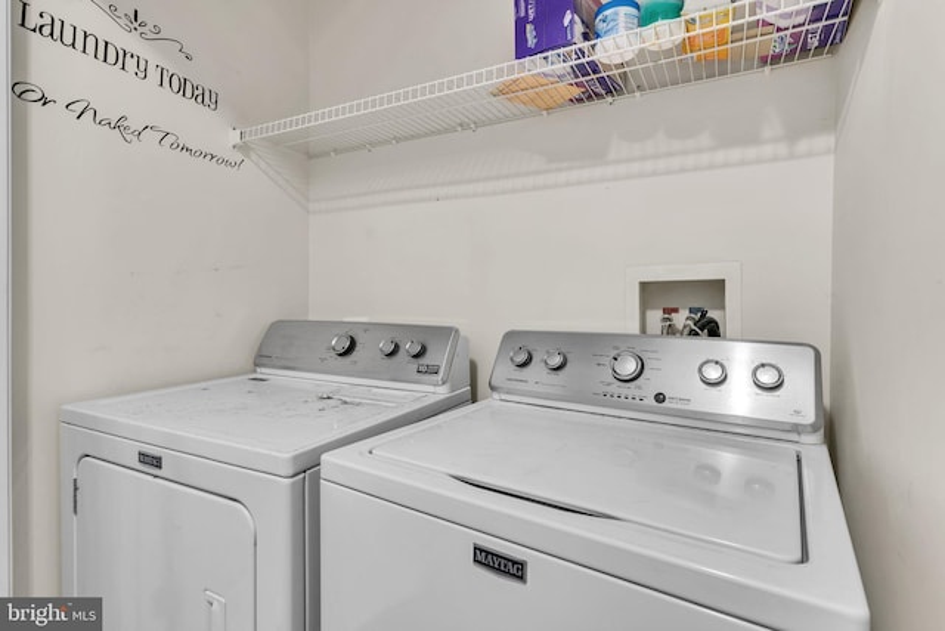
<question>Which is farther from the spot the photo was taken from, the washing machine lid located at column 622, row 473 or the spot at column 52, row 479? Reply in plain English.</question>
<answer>Measured from the camera, the farther of the washing machine lid located at column 622, row 473 and the spot at column 52, row 479 is the spot at column 52, row 479.</answer>
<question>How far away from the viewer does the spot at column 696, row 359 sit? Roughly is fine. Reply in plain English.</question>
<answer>From where the picture was taken, the spot at column 696, row 359 is about 37 inches away.</answer>
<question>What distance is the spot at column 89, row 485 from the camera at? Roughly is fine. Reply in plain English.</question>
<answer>The camera is separated from the spot at column 89, row 485 by 39 inches.</answer>
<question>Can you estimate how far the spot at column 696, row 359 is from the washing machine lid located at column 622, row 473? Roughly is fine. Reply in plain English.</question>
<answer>In the real scene, the washing machine lid located at column 622, row 473 and the spot at column 696, row 359 are separated by 11 inches, point to point.</answer>
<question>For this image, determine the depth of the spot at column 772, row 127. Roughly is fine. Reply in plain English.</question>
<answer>From the look of it, the spot at column 772, row 127 is 41 inches from the camera.</answer>
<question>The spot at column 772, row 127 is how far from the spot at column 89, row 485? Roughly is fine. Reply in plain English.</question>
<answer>Measured in 3D, the distance from the spot at column 89, row 485 to the spot at column 772, row 127 is 52 inches.</answer>
